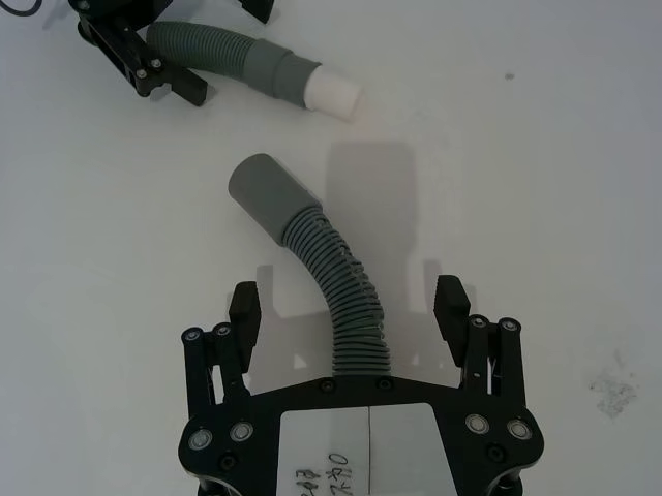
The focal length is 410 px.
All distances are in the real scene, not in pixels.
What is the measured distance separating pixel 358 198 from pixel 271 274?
5.4cm

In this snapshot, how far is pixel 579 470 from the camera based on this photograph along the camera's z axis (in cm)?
14.5

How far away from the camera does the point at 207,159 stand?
8.26 inches

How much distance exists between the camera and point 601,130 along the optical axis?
0.646 feet

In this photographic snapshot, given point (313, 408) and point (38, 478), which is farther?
point (38, 478)

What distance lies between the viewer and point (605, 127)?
7.76 inches

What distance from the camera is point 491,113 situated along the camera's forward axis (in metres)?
0.206

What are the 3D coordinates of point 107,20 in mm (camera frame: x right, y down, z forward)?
(-110, -111, 195)

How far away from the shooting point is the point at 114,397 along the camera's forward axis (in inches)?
6.77

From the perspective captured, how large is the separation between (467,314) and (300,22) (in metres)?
0.190

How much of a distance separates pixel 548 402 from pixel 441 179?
10.6 centimetres

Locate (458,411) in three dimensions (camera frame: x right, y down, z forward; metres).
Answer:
(0.034, 0.044, 0.108)

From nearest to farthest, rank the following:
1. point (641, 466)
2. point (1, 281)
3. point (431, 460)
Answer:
point (431, 460), point (641, 466), point (1, 281)

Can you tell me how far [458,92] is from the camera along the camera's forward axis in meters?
0.212

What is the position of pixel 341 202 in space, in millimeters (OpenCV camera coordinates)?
(4, -22, 195)

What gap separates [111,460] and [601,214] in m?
0.236

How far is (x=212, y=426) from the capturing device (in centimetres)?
10.6

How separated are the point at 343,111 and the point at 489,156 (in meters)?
0.075

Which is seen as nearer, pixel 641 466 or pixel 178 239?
pixel 641 466

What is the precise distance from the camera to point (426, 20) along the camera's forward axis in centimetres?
22.9

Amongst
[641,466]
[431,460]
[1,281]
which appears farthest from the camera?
[1,281]

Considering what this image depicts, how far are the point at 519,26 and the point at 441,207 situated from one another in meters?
0.120

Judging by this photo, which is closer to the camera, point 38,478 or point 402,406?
point 402,406
